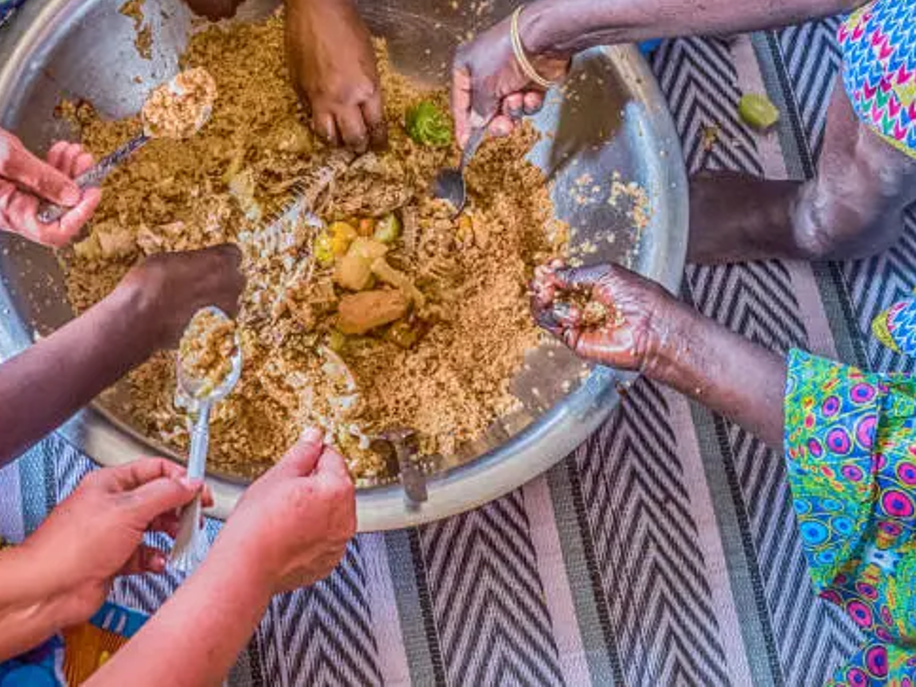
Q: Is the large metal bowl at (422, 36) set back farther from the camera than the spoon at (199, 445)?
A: yes
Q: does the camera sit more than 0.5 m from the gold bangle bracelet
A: yes
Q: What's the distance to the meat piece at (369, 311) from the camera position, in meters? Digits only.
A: 1.29
